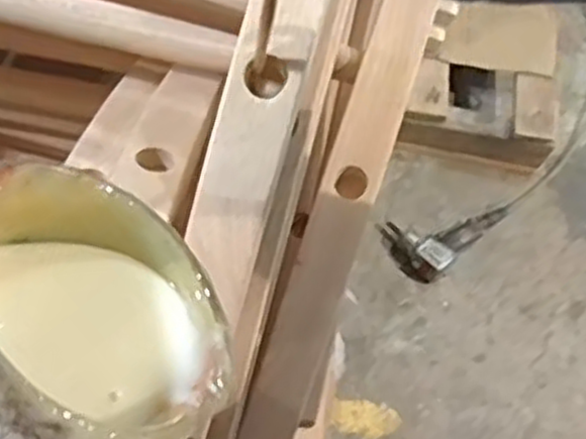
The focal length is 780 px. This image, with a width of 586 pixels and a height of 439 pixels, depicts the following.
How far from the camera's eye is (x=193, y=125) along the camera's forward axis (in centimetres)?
38.7

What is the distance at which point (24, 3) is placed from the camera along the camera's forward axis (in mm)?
417

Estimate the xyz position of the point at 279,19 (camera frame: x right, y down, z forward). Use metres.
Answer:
(-0.007, -0.082, 0.330)

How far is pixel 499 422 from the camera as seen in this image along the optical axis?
4.492ft

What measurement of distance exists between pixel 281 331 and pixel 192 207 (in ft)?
0.402

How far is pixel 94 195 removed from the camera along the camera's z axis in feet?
0.692

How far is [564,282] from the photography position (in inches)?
61.62

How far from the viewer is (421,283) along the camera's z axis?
4.953ft

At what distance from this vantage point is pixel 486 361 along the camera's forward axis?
1.455 meters

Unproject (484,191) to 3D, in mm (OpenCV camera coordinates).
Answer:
(412, -56, 1734)

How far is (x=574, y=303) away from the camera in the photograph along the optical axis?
1.532 meters

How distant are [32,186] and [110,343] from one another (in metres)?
0.046

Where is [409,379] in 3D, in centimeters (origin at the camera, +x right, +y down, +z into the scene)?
(20.8, 29.4, 140.6)

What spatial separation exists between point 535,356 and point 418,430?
27.7 cm

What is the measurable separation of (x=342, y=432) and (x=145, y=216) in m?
1.185

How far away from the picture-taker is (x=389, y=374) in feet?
4.610
